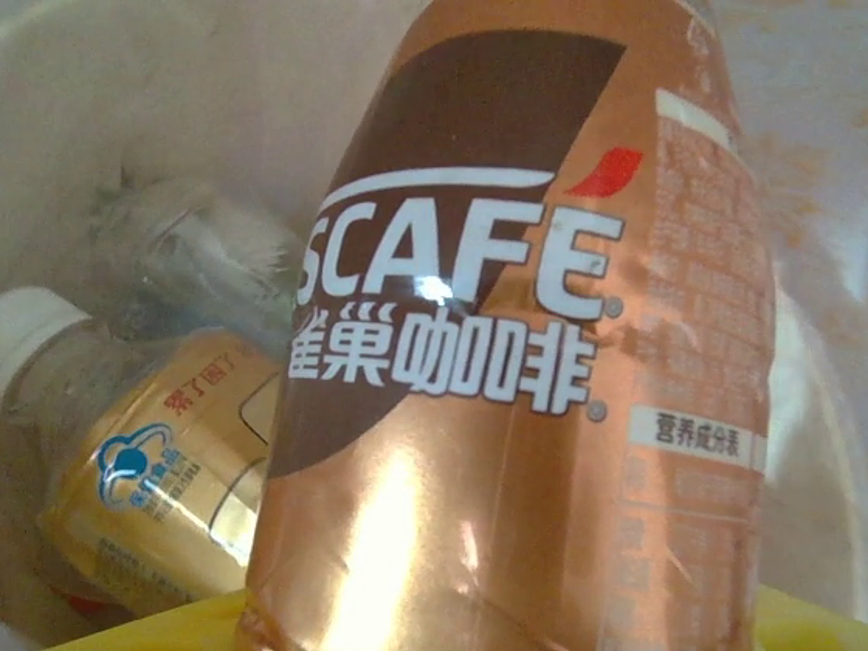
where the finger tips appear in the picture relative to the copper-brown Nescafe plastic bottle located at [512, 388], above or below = below
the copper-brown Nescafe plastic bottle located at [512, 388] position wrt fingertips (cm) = 0.4 to the right, 4.6 up and 1.9 back
